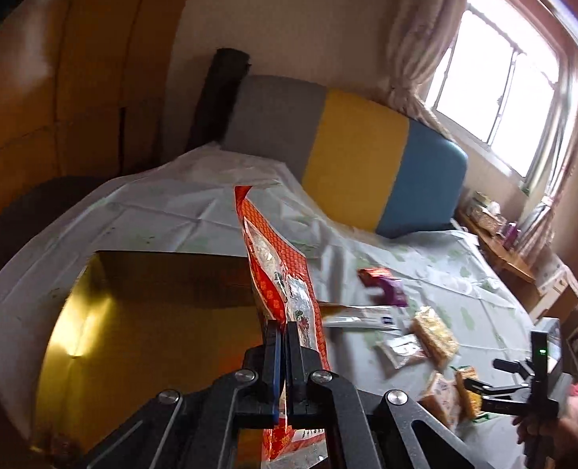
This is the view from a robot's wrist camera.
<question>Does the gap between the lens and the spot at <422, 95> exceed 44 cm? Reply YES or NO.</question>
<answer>YES</answer>
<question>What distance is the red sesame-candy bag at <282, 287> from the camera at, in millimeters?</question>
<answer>Somewhere near 135 mm.</answer>
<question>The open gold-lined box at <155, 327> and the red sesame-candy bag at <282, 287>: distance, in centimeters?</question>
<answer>Best guess: 20.4 cm.</answer>
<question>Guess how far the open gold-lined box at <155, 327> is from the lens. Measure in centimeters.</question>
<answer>24.3 cm.</answer>
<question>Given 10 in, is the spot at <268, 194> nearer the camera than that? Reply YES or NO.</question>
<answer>NO</answer>
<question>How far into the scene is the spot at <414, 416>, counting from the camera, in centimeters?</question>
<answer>Roughly 4.9 cm from the viewpoint.</answer>
